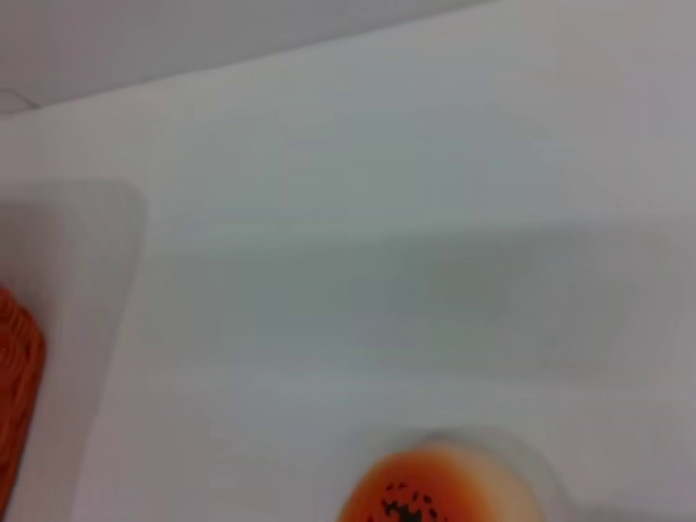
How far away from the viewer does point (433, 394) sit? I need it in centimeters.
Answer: 26.0 cm.
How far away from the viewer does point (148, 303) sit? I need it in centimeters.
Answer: 34.0 cm.
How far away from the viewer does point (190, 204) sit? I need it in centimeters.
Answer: 35.1 cm.
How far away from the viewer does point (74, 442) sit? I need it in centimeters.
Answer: 33.0 cm.
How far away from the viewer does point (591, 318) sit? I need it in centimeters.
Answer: 24.4 cm.
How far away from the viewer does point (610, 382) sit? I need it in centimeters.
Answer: 23.4 cm.
